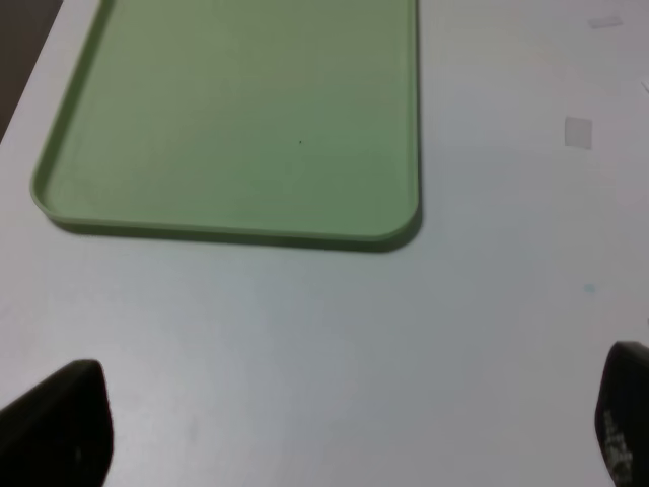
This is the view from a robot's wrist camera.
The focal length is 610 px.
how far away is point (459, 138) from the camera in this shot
43.7 centimeters
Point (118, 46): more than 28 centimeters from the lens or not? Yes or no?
Yes
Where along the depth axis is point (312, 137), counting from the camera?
43.5 centimeters
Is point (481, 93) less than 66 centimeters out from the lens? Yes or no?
Yes
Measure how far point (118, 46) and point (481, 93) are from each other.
28.0 centimeters
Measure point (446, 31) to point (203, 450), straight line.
36.3 centimeters
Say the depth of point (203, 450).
32.9 centimeters
